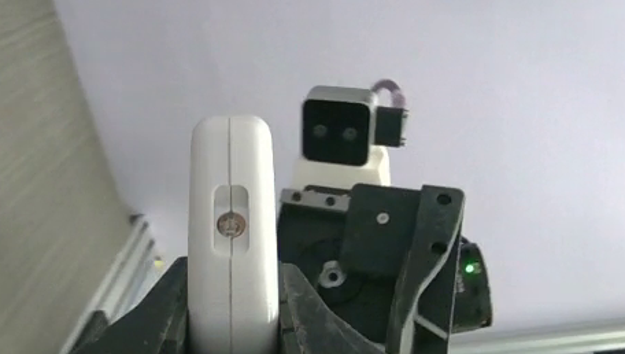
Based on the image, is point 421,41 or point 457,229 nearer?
point 457,229

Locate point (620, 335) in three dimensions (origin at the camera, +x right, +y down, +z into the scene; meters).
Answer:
(0.431, 0.225, 0.881)

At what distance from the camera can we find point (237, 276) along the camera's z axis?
0.109m

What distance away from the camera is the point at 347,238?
0.332 metres

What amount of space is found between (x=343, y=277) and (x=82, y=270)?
1.362ft

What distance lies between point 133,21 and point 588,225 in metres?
0.652

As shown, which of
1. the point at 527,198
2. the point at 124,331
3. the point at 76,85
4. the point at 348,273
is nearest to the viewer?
the point at 124,331

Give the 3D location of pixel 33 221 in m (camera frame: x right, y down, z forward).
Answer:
(-0.276, 0.044, 0.556)

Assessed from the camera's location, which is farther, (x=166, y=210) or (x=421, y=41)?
(x=166, y=210)

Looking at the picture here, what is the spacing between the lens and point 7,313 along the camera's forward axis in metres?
0.488

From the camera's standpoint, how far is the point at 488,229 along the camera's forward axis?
839 millimetres

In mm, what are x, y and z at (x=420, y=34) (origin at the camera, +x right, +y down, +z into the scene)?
(125, -169, 732)

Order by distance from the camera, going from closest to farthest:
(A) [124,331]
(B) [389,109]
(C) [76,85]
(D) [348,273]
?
(A) [124,331] < (D) [348,273] < (B) [389,109] < (C) [76,85]

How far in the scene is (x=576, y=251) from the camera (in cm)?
85.0

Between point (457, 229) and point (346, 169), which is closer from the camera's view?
point (457, 229)

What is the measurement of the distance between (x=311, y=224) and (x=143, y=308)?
248 millimetres

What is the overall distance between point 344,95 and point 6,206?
0.346 m

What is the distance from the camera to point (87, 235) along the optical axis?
0.661 m

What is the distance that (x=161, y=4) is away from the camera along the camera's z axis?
2.333 ft

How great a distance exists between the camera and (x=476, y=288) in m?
0.383

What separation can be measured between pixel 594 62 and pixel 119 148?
0.599 metres

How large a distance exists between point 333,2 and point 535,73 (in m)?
0.258

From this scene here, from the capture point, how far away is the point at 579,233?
2.756 ft
